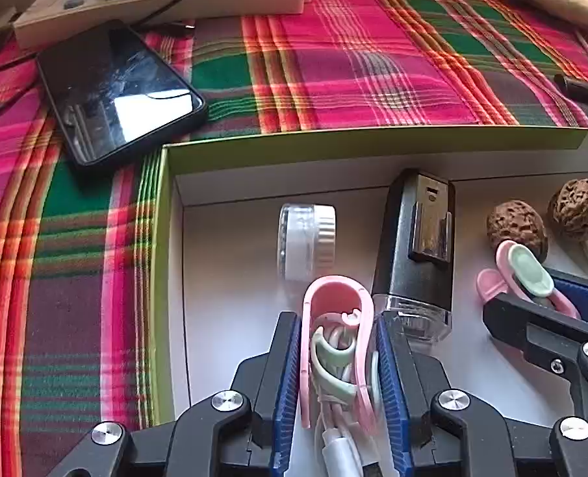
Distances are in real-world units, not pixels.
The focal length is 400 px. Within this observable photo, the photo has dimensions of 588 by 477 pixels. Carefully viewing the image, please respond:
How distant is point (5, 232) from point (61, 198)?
0.114ft

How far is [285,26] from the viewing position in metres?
0.266

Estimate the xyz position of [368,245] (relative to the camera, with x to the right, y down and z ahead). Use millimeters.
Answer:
(30, 3, 158)

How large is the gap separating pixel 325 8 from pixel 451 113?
0.528 feet

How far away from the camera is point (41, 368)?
0.125m

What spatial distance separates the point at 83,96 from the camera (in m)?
0.201

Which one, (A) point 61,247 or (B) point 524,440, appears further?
(A) point 61,247

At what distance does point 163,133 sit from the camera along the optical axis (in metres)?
0.188

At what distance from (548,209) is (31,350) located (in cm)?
23.9

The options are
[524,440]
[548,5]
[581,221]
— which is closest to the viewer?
[524,440]

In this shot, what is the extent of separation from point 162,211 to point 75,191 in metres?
0.079

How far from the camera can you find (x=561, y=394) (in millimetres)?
122

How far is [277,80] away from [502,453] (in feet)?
0.711

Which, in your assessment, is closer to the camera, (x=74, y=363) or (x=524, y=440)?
(x=524, y=440)

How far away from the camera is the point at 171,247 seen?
0.134 metres

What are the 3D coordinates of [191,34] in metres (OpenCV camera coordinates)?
(-0.078, -0.146, 0.258)

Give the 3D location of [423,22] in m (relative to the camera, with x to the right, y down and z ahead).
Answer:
(0.107, -0.185, 0.293)

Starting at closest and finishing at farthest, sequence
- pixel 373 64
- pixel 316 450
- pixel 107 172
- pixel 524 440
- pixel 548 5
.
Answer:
pixel 524 440 → pixel 316 450 → pixel 107 172 → pixel 373 64 → pixel 548 5

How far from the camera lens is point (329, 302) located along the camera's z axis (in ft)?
0.401

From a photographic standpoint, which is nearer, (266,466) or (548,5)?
(266,466)

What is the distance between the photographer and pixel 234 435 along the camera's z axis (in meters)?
0.076

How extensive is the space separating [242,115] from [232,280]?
9.6 centimetres

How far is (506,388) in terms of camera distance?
0.410ft
